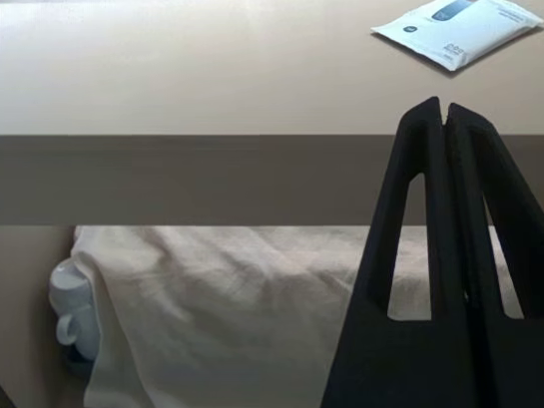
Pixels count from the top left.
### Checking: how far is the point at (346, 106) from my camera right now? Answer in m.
0.479 m

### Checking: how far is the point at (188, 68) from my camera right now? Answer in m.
0.542 m

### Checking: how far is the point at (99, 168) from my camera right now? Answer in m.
0.510 m

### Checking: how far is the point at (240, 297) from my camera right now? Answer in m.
0.804 m

